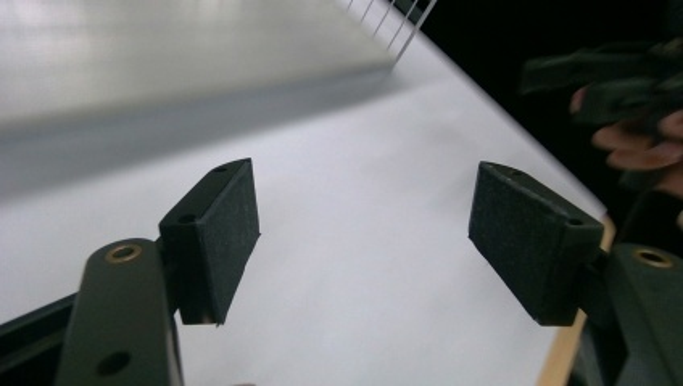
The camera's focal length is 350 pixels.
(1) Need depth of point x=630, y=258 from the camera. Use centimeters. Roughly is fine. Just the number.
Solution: 7
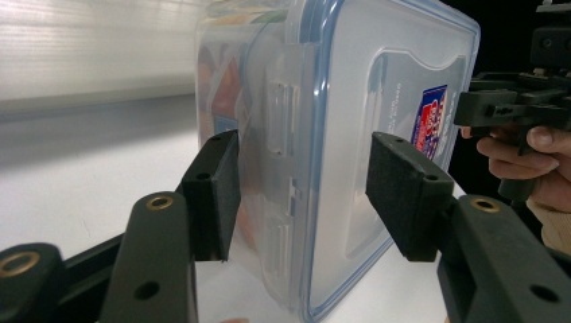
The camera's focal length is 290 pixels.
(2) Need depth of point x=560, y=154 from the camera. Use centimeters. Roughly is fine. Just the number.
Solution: 25
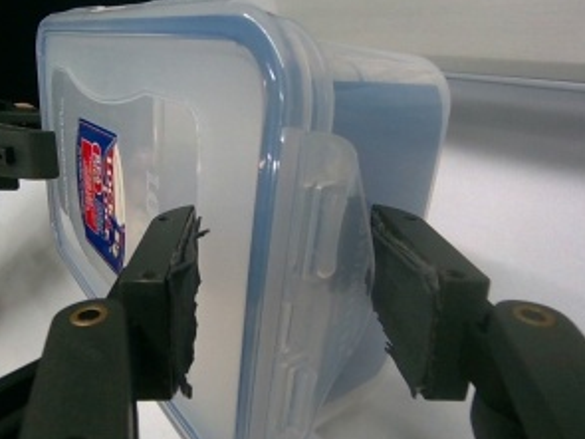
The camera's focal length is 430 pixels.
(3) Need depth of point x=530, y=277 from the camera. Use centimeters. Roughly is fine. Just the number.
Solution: 16
